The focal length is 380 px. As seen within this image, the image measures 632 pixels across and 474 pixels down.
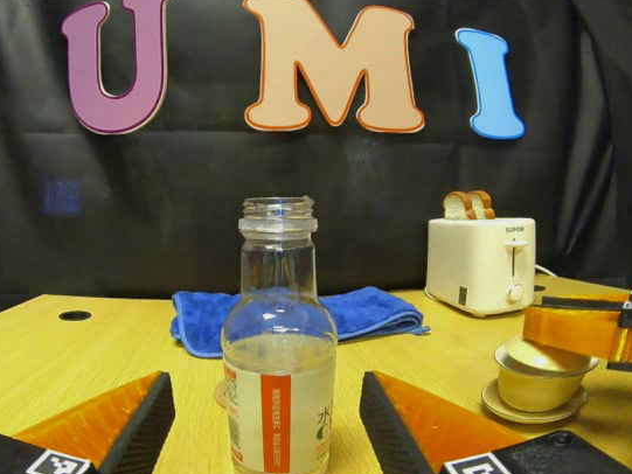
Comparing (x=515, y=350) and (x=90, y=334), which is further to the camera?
(x=90, y=334)

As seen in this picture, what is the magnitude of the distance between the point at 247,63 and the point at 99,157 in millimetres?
315

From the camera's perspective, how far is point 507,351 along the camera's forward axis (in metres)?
0.237

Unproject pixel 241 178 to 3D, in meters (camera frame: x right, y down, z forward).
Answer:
(-0.121, -0.110, 0.595)

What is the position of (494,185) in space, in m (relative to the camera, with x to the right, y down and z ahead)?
(0.366, -0.114, 0.693)

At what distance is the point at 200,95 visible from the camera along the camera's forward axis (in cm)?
55.7

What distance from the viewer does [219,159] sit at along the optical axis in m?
0.584

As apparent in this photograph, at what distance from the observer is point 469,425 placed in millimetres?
107

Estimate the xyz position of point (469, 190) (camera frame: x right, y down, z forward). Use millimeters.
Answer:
(302, -98, 686)

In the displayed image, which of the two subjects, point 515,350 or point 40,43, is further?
point 40,43

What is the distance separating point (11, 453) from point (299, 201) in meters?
0.163

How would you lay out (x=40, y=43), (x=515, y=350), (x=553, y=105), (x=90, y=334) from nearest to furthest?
(x=515, y=350) < (x=90, y=334) < (x=40, y=43) < (x=553, y=105)

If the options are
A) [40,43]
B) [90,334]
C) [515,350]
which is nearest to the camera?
[515,350]

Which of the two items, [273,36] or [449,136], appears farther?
[449,136]

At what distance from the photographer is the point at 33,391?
243 millimetres

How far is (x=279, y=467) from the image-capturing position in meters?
0.169

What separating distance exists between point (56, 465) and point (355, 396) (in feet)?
0.905

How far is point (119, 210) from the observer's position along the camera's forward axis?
57.3 centimetres

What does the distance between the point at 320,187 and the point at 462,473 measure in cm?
57.6

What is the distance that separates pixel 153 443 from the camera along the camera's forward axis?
0.362ft

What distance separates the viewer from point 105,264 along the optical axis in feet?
1.915

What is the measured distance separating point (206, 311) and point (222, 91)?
39.8 cm

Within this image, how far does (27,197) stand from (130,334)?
375 millimetres
